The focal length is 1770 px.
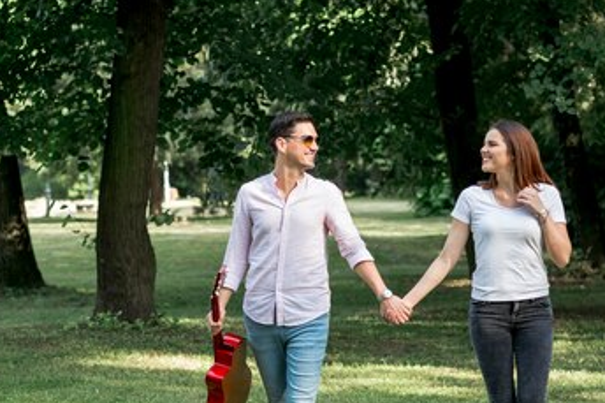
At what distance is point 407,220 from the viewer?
195 feet

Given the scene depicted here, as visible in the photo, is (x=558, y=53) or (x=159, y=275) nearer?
(x=558, y=53)

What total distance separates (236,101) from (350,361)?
19.2 ft

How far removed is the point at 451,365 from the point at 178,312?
9.70m

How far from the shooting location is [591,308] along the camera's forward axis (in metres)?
23.8

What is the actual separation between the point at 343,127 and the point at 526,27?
319 centimetres

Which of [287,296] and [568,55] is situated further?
[568,55]

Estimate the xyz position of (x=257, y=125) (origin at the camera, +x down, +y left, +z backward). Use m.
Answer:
(-0.97, 0.57, -22.62)

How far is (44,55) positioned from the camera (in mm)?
20048

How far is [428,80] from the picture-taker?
2697 cm

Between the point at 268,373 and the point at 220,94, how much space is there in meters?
13.3

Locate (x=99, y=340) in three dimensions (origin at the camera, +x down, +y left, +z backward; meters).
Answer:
(1.45, 2.13, -18.44)

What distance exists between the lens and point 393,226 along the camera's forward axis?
55241 millimetres

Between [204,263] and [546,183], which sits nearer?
[546,183]

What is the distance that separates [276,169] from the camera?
351 inches

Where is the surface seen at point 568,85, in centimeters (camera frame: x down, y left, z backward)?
(-144, -331, -2209)

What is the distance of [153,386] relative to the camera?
14.8 meters

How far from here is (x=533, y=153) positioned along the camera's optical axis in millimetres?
8740

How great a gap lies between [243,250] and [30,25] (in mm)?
10794

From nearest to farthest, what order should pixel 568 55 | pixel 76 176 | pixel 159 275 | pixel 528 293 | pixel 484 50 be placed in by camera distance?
pixel 528 293
pixel 568 55
pixel 484 50
pixel 159 275
pixel 76 176

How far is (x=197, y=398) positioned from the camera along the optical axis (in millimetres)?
14000

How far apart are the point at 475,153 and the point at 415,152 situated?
305 cm

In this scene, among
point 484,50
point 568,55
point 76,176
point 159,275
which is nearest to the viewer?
point 568,55
